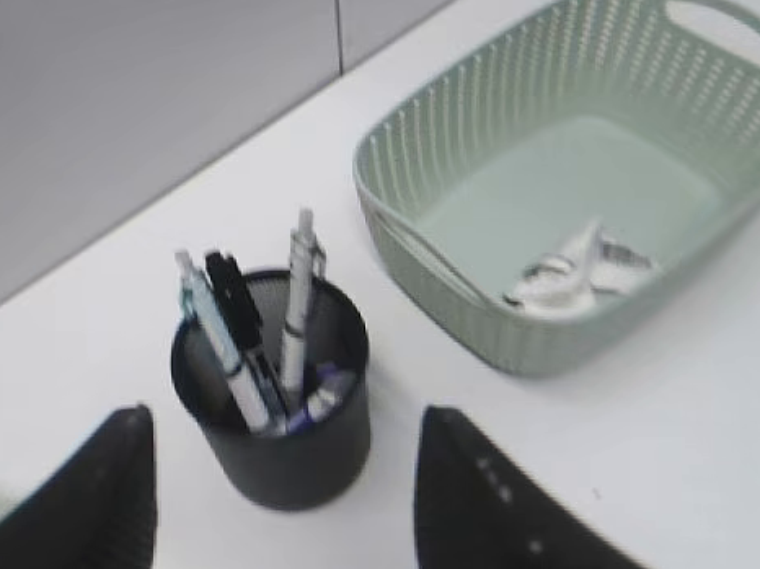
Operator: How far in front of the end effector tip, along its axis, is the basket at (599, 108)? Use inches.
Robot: 15.2 in from the fingertips.
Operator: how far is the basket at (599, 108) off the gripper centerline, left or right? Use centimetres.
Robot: Probably 19.6 cm right.
